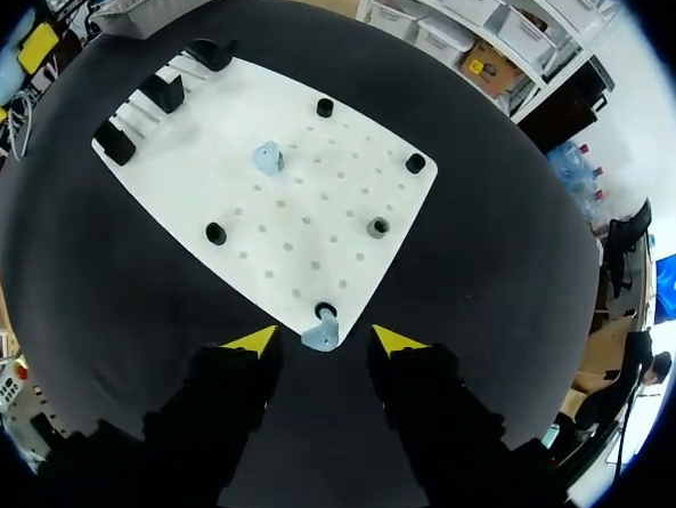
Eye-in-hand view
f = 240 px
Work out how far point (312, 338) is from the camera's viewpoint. Approximately 0.11 meters.
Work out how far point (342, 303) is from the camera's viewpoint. Approximately 0.15 meters.
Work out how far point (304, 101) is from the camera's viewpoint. Approximately 0.16 meters.
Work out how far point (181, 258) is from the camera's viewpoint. Approximately 0.14 meters.
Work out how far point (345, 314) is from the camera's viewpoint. Approximately 0.14 meters.
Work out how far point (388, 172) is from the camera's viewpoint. Approximately 0.16 meters.
